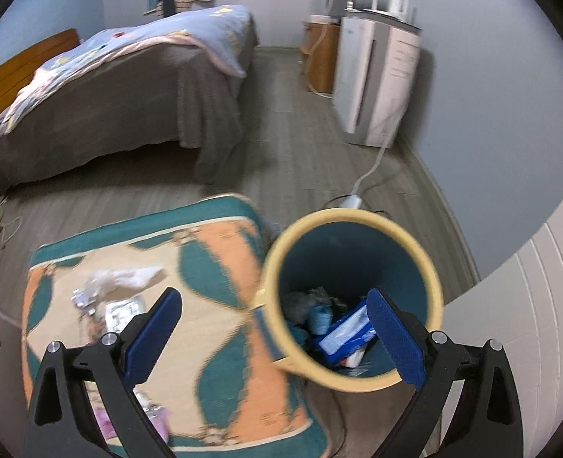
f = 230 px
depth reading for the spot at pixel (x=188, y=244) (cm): 33.2
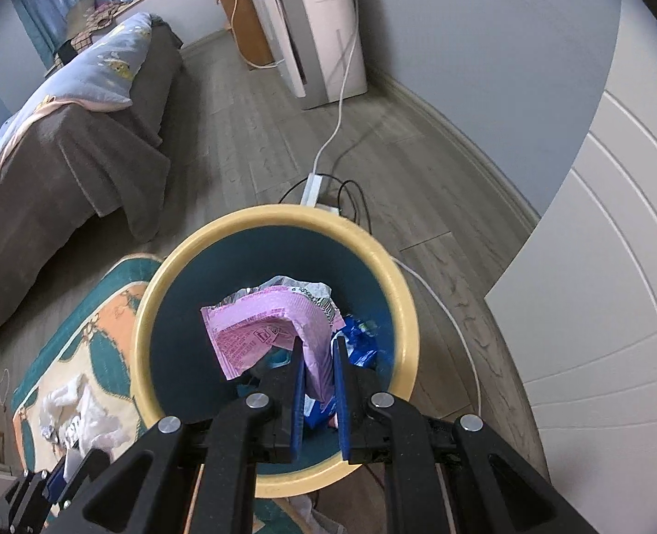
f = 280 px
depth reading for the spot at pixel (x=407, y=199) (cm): 58.2
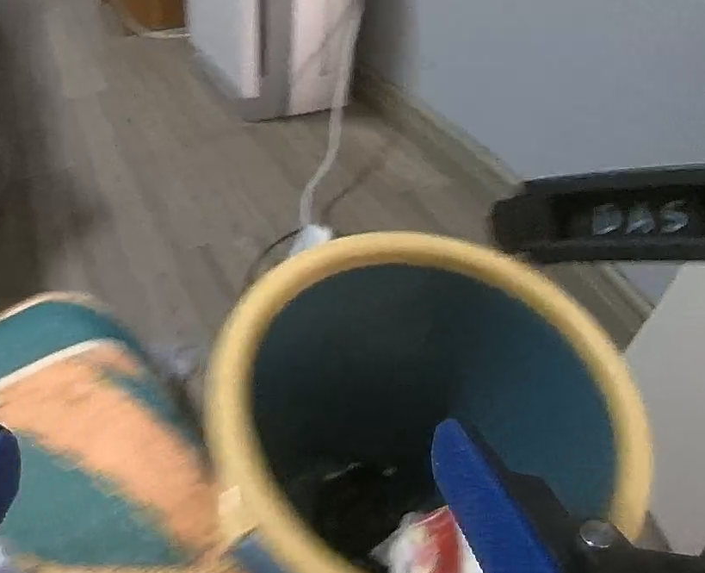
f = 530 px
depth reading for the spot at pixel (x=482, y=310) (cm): 37.7
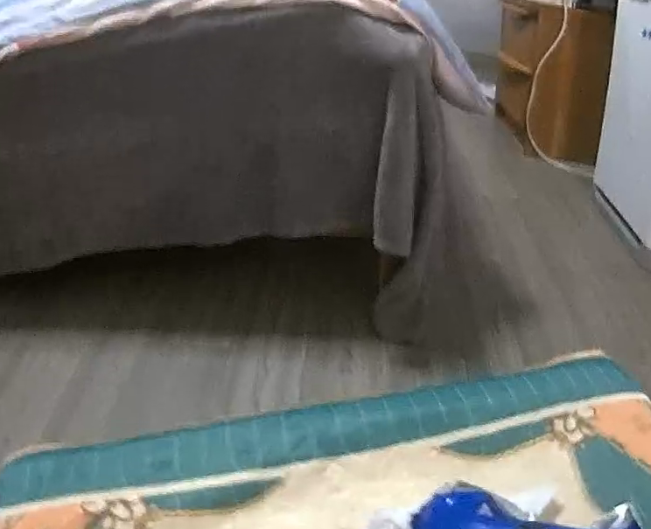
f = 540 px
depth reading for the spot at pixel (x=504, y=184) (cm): 136.9
